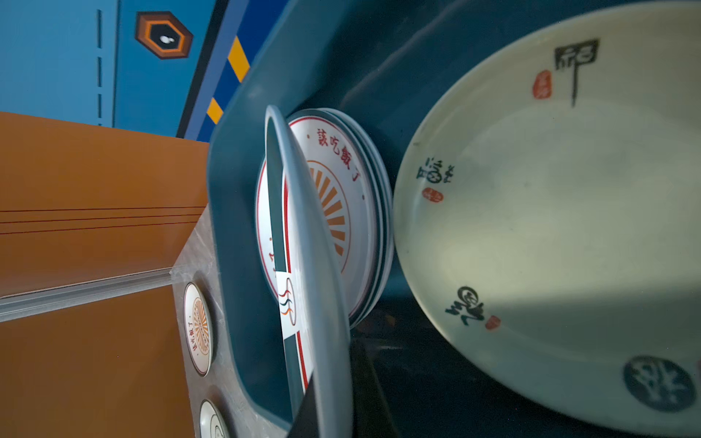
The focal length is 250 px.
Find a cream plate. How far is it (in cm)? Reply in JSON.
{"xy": [548, 192], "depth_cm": 11.5}
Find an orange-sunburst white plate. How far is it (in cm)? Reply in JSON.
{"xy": [198, 321], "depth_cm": 54.9}
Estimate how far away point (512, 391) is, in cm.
12.6
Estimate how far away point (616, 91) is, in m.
0.10
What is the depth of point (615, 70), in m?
0.09
